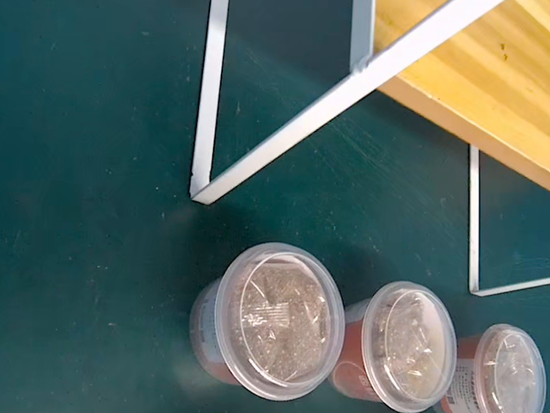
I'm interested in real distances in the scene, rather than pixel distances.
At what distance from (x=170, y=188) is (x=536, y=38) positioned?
0.700 ft

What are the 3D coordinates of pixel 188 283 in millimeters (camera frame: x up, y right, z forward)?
(-45, -51, 305)

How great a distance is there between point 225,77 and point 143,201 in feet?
0.334

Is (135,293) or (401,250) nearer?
(135,293)

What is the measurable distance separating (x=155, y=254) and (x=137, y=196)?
3.3 centimetres

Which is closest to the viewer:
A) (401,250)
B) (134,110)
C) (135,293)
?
(135,293)

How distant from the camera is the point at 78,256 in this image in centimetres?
27.5

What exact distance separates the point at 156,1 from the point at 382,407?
0.298m

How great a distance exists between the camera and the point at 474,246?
18.31 inches

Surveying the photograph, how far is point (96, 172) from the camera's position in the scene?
29.1 centimetres

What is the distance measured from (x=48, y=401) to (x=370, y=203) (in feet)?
0.854

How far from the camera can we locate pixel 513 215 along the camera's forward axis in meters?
0.514

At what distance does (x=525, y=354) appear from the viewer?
0.380 meters

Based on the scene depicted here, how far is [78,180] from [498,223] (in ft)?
1.267

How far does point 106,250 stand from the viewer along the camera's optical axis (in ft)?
0.931

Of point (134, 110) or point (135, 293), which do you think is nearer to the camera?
point (135, 293)

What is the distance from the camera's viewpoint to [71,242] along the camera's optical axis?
274 mm

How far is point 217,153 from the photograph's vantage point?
1.105 feet

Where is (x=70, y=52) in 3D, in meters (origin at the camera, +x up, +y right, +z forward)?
(0.076, -0.111, 0.300)

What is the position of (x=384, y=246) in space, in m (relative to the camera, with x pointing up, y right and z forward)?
(-0.032, 0.087, 0.405)

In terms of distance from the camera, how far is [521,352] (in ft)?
1.239

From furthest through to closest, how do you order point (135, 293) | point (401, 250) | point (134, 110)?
point (401, 250), point (134, 110), point (135, 293)
